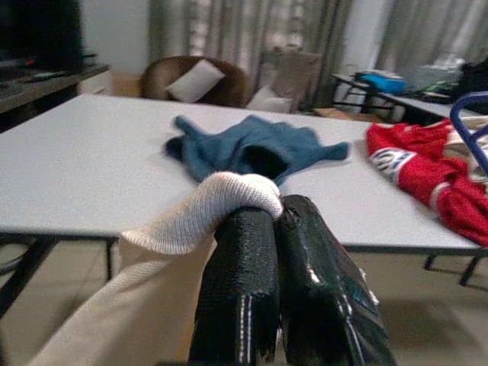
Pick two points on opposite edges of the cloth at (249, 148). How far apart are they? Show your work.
Physical size ≈ 36.2 cm
Endpoints: (165, 146), (347, 152)
Size in pixels = √((347 − 165)² + (152 − 146)²) = 182 px
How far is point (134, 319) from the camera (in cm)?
10.8
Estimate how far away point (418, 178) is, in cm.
53.5
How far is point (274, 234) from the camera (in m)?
0.07
